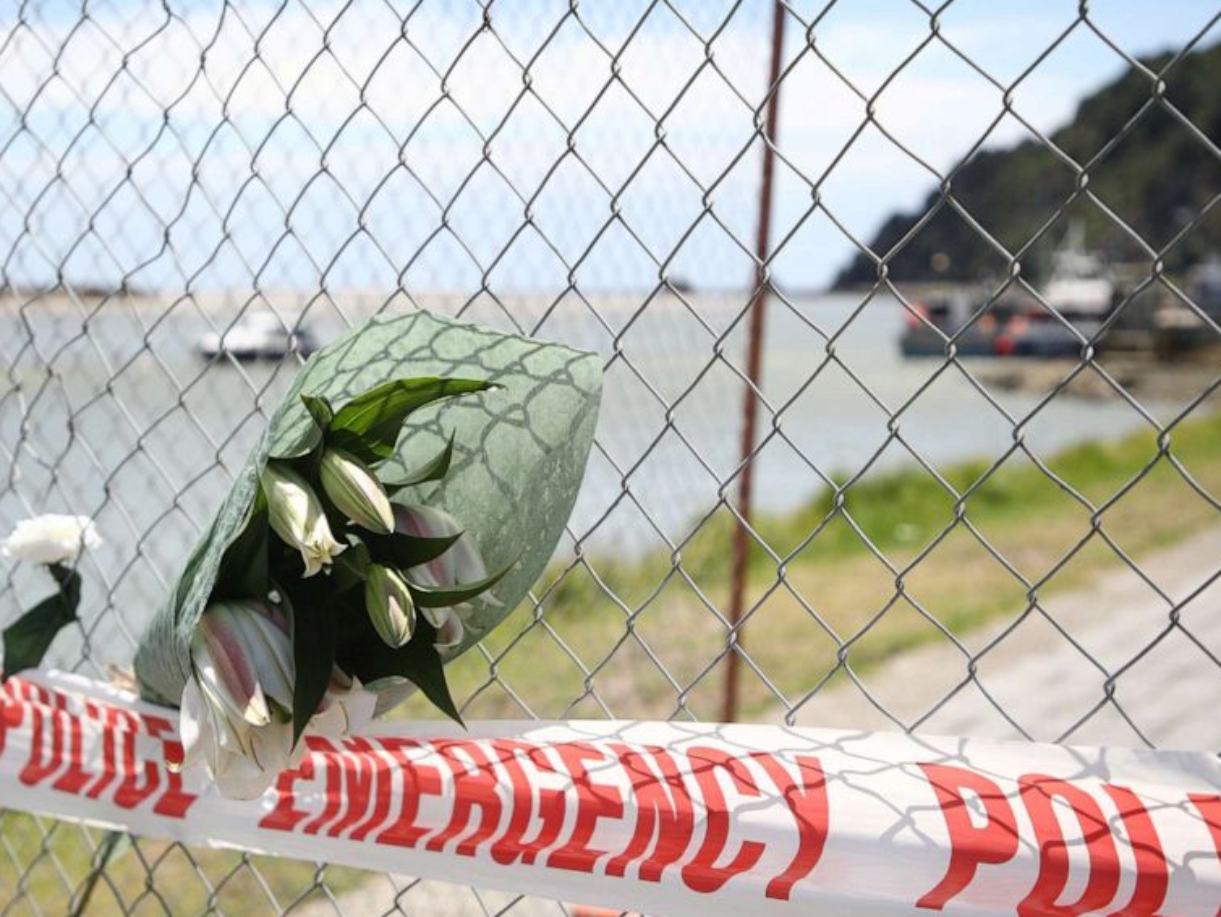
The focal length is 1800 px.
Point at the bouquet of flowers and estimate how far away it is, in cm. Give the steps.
Position in the image: (371, 537)
Opposite edges: (187, 760), (543, 342)
Size in pixels = sqrt((543 - 187)^2 + (760 - 342)^2) = 549 px
Real size: about 31.8 cm
Depth = focal length * real size / size in pixels = 1800 * 31.8 / 549 = 104.3 cm
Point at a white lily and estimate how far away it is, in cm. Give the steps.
Position in the image: (238, 699)
Opposite edges: (237, 799), (240, 601)
Size in pixels = sqrt((240 - 237)^2 + (799 - 601)^2) = 198 px
Real size: about 11.0 cm
Depth = focal length * real size / size in pixels = 1800 * 11.0 / 198 = 100.0 cm
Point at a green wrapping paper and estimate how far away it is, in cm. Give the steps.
Position in the image: (480, 477)
Opposite edges: (133, 661), (599, 370)
Size in pixels = sqrt((599 - 133)^2 + (661 - 370)^2) = 549 px
Real size: about 33.8 cm
Depth = focal length * real size / size in pixels = 1800 * 33.8 / 549 = 110.8 cm
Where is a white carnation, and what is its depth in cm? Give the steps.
Position in the image: (51, 538)
Opposite edges: (0, 546), (97, 532)
Size in pixels = sqrt((97 - 0)^2 + (546 - 532)^2) = 98 px
Real size: about 6.9 cm
Depth = focal length * real size / size in pixels = 1800 * 6.9 / 98 = 126.7 cm
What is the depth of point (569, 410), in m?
1.10
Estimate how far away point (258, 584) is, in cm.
102.8
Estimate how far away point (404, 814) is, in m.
1.12
